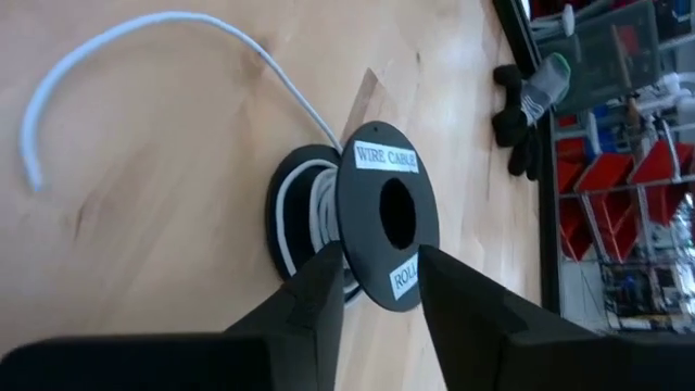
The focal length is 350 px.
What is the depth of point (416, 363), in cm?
18.5
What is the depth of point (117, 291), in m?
0.09
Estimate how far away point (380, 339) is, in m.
0.16
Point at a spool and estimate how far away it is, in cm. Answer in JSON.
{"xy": [365, 202], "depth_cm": 10.6}
